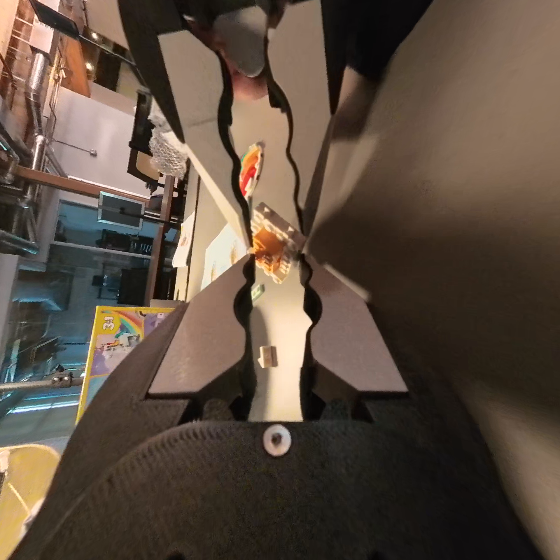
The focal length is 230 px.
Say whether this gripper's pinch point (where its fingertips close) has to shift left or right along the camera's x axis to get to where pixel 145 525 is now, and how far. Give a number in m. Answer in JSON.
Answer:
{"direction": "left", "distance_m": 0.023}

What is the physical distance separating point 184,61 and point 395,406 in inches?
6.08

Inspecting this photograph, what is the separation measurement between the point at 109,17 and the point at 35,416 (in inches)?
311.07

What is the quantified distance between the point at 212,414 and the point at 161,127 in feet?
2.479

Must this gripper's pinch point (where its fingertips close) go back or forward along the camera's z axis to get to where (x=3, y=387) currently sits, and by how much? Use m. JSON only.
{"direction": "forward", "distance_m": 0.385}

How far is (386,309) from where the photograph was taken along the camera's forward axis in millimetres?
108

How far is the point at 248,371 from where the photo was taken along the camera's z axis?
74 mm

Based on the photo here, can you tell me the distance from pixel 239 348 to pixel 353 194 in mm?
108

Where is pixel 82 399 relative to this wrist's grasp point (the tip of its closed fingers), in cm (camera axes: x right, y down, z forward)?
(-29.6, 19.4, 20.0)

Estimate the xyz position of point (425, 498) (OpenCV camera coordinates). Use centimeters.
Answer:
(2.6, 4.0, 4.3)

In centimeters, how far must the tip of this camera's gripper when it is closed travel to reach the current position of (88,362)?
38.8

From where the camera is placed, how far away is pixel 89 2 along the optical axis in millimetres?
4631

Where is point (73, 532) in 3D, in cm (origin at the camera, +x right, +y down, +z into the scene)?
(-3.4, 4.2, 3.9)

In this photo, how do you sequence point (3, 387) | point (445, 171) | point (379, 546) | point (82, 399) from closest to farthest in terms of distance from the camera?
point (379, 546), point (445, 171), point (82, 399), point (3, 387)

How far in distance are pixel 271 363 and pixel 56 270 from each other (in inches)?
258.14

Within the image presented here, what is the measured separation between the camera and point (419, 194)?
0.102m

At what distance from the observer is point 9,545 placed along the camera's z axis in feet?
0.929

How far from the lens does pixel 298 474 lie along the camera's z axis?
0.045 m

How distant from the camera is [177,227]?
253.3 cm

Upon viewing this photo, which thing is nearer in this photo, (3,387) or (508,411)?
(508,411)

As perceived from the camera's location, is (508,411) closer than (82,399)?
Yes

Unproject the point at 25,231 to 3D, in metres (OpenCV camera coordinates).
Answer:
(-4.627, -0.883, 4.272)

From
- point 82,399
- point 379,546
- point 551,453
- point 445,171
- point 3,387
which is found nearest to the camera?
point 379,546

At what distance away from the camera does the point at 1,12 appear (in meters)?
3.650

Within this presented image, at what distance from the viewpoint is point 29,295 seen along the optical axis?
14.097 feet

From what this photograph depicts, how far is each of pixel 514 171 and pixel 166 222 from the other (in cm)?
228.0

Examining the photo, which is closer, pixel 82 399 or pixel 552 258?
pixel 552 258
